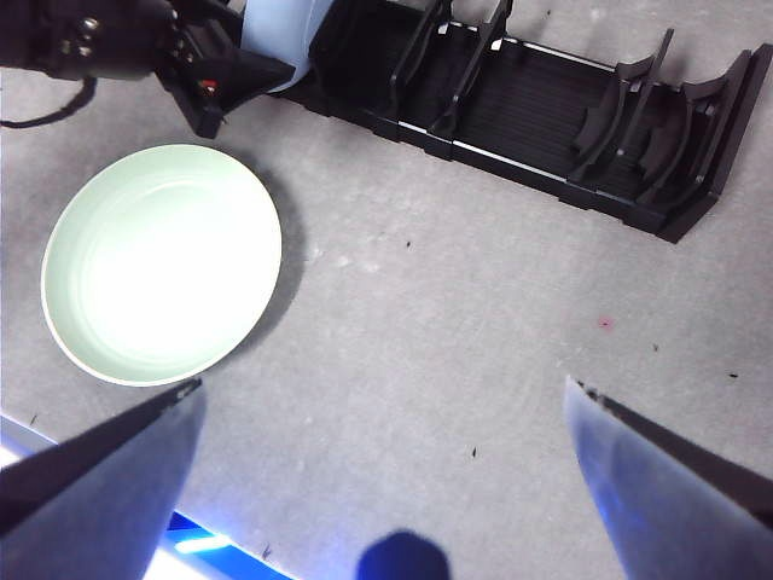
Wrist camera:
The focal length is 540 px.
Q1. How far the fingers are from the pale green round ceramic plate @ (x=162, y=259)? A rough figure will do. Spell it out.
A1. Three hundred eighty-three millimetres

